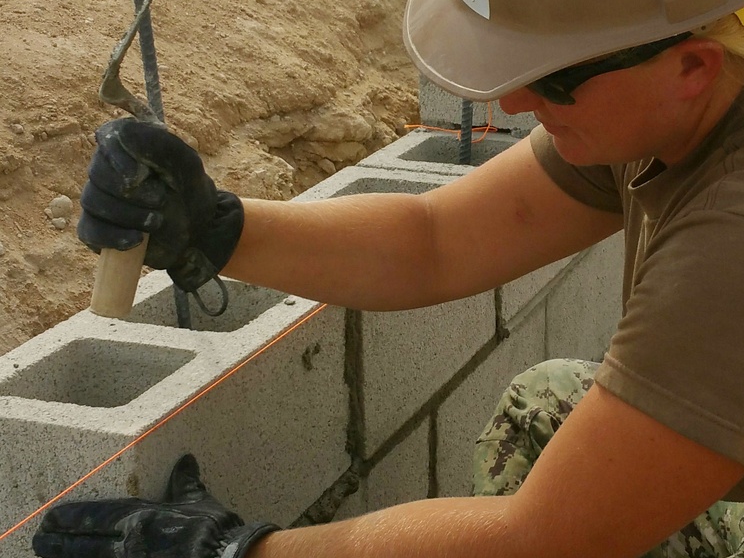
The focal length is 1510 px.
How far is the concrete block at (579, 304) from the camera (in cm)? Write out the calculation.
Opposite edges: (605, 240), (599, 360)
Physical span ≈ 33.0 cm
Span in pixels = √((605 - 599)² + (360 - 240)²) = 120 px
Depth = focal length · physical span / span in pixels = 1510 · 33.0 / 120 = 415.2 cm
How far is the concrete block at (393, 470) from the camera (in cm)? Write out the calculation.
Opposite edges: (428, 417), (366, 511)
Physical span ≈ 23.3 cm
Span in pixels = √((428 - 366)² + (511 - 417)²) = 113 px
Depth = focal length · physical span / span in pixels = 1510 · 23.3 / 113 = 311.4 cm
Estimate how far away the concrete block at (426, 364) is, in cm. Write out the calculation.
Opposite edges: (368, 313), (368, 454)
Physical span ≈ 28.8 cm
Span in pixels = 454 - 313 = 141 px
Depth = focal length · physical span / span in pixels = 1510 · 28.8 / 141 = 308.4 cm
